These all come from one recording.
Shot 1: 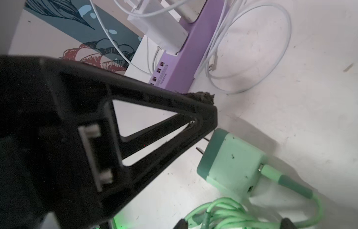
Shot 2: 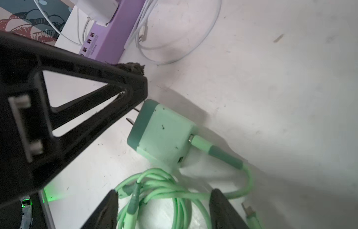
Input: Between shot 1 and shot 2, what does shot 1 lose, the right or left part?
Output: Right
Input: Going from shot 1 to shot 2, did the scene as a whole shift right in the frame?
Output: No
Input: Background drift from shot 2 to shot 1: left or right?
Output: Right
